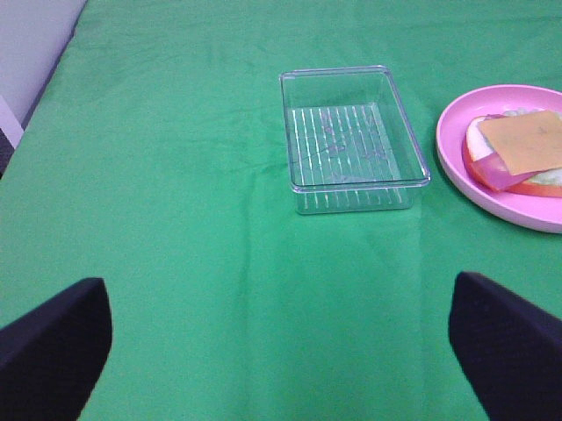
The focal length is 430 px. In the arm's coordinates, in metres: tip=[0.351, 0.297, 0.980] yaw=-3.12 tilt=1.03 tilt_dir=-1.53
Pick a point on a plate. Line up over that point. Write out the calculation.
Plate: at (539, 214)
Going straight down, the gripper lands: below the picture
Gap right in the picture ≈ 0.258 m
Gap up in the picture ≈ 0.204 m
Picture right, in the arm's axes = (cos(yaw), sin(yaw)) = (cos(-3.12), sin(-3.12)) = (-1.000, -0.022)
Picture up, in the arm's axes = (-sin(yaw), cos(yaw)) = (0.022, -1.000)
Move = gap right × picture right + gap up × picture up = 0.258 × (-1.000, -0.022) + 0.204 × (0.022, -1.000) = (-0.254, -0.210) m
Target = tip + move = (0.351, 0.297) + (-0.254, -0.210) = (0.097, 0.087) m
Length of the move = √((-0.254)² + (-0.210)²) = 0.330 m
Lined up already (within 0.02 m)? 0.330 ≥ 0.02, so no
